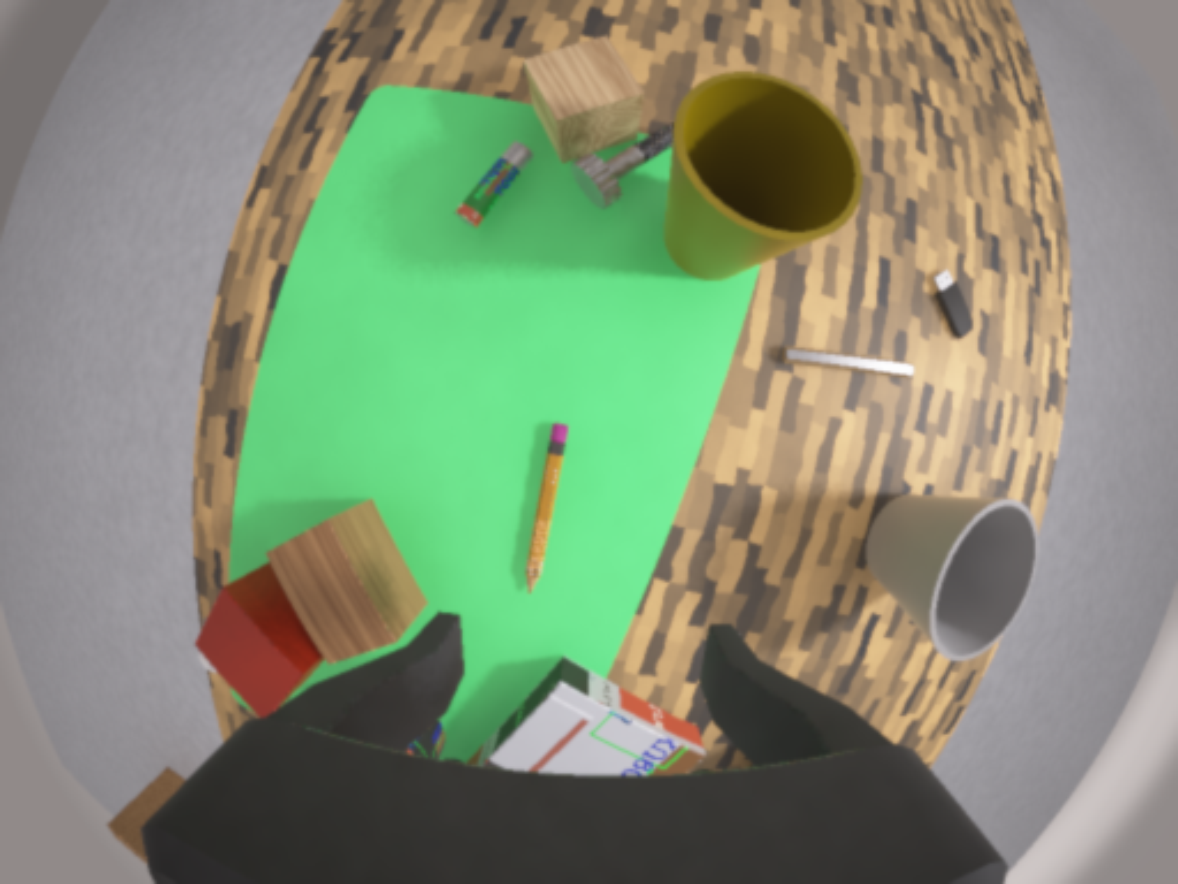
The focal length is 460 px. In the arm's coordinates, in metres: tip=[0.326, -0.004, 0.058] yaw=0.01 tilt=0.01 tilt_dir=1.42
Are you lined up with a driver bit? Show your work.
Driver bit: at (845, 362)
Where the gripper would land: (587, 539)
Gap right in the picture ≈ 0.133 m
Gap up in the picture ≈ 0.099 m
Picture right, in the arm's axes = (cos(yaw), sin(yaw)) = (cos(0.01), sin(0.01)) = (1.000, 0.010)
Picture up, in the arm's axes = (-sin(yaw), cos(yaw)) = (-0.010, 1.000)
Move = gap right × picture right + gap up × picture up = 0.133 × (1.000, 0.010) + 0.099 × (-0.010, 1.000) = (0.132, 0.100) m
New position = tip + move = (0.326, -0.004) + (0.132, 0.100) = (0.458, 0.096) m
Distance to move = √(0.132² + 0.100²) = 0.166 m
Lined up (within 0.02 m)? 0.166 ≥ 0.02, so no
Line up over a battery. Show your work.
Battery: at (493, 185)
Where the gripper would land: (587, 539)
Gap right in the picture ≈ -0.054 m
Gap up in the picture ≈ 0.179 m
Picture right, in the arm's axes = (cos(yaw), sin(yaw)) = (cos(0.01), sin(0.01)) = (1.000, 0.010)
Picture up, in the arm's axes = (-sin(yaw), cos(yaw)) = (-0.010, 1.000)
Move = gap right × picture right + gap up × picture up = -0.054 × (1.000, 0.010) + 0.179 × (-0.010, 1.000) = (-0.056, 0.178) m
New position = tip + move = (0.326, -0.004) + (-0.056, 0.178) = (0.270, 0.174) m
Distance to move = √((-0.056)² + 0.178²) = 0.187 m
Already lined up (within 0.02 m)? 0.187 ≥ 0.02, so no
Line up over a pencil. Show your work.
Pencil: at (546, 503)
Where the gripper would land: (587, 539)
Gap right in the picture ≈ -0.021 m
Gap up in the picture ≈ 0.020 m
Picture right, in the arm's axes = (cos(yaw), sin(yaw)) = (cos(0.01), sin(0.01)) = (1.000, 0.010)
Picture up, in the arm's axes = (-sin(yaw), cos(yaw)) = (-0.010, 1.000)
Move = gap right × picture right + gap up × picture up = -0.021 × (1.000, 0.010) + 0.020 × (-0.010, 1.000) = (-0.021, 0.020) m
New position = tip + move = (0.326, -0.004) + (-0.021, 0.020) = (0.305, 0.016) m
Distance to move = √((-0.021)² + 0.020²) = 0.029 m
Already lined up (within 0.02 m)? 0.029 ≥ 0.02, so no
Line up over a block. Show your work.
Block: at (348, 583)
Where the gripper would land: (587, 539)
Gap right in the picture ≈ -0.110 m
Gap up in the picture ≈ -0.016 m
Picture right, in the arm's axes = (cos(yaw), sin(yaw)) = (cos(0.01), sin(0.01)) = (1.000, 0.010)
Picture up, in the arm's axes = (-sin(yaw), cos(yaw)) = (-0.010, 1.000)
Move = gap right × picture right + gap up × picture up = -0.110 × (1.000, 0.010) + (-0.016) × (-0.010, 1.000) = (-0.110, -0.017) m
New position = tip + move = (0.326, -0.004) + (-0.110, -0.017) = (0.216, -0.021) m
Distance to move = √((-0.110)² + (-0.017)²) = 0.111 m
Already lined up (within 0.02 m)? 0.111 ≥ 0.02, so no
